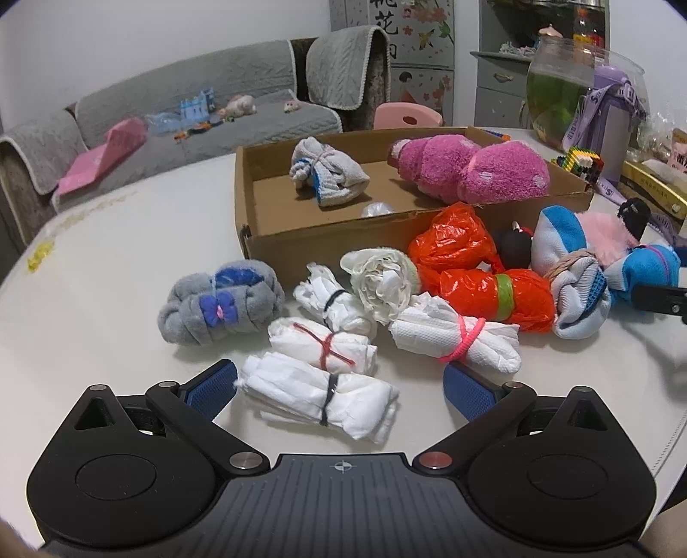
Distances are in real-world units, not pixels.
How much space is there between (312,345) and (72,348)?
0.190m

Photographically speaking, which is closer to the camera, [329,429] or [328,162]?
[329,429]

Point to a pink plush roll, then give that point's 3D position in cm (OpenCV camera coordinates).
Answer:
(472, 173), at (10.7, -10.2, 24.4)

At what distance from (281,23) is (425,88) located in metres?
0.847

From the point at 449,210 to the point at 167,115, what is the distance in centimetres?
149.9

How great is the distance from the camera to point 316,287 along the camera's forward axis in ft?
0.594

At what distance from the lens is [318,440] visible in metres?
0.134

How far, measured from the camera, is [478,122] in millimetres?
1302

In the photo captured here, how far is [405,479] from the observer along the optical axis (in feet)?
0.183

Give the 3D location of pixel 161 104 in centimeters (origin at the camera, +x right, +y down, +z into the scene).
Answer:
(-86.3, -89.7, 115.1)

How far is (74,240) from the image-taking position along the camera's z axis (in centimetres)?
30.9

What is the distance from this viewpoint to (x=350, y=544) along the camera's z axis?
0.040 meters

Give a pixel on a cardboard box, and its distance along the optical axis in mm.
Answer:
(326, 240), 189 mm

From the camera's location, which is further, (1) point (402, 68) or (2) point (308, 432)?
(1) point (402, 68)

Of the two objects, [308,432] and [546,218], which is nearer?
[308,432]

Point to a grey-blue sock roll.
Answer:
[217,306]

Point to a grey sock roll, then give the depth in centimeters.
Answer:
(247,306), 16.4 centimeters

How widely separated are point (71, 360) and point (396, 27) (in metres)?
1.568

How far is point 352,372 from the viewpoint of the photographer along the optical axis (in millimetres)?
148

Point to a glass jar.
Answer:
(567, 89)

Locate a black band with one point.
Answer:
(330, 390)

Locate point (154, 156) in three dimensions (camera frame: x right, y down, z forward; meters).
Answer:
(-0.669, -0.488, 0.920)

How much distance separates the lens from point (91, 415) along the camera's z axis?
0.227 feet
